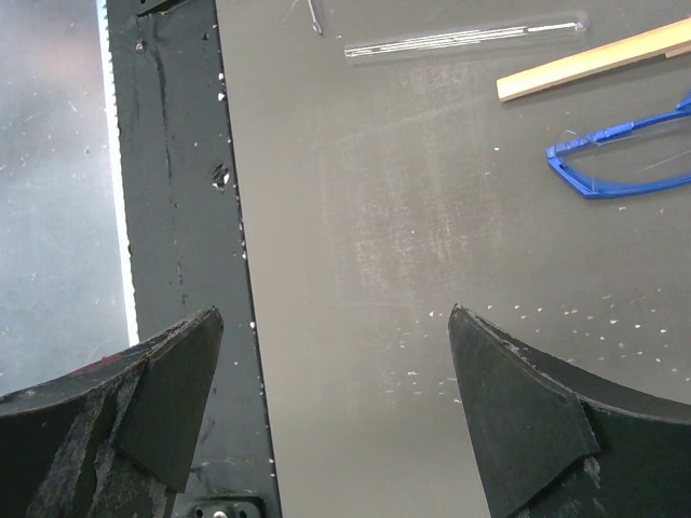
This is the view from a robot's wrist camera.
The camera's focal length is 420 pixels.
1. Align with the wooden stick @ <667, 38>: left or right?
right
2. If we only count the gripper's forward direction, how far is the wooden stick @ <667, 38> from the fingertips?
151mm
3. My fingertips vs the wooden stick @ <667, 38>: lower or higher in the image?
lower
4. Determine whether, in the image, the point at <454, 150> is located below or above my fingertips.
above
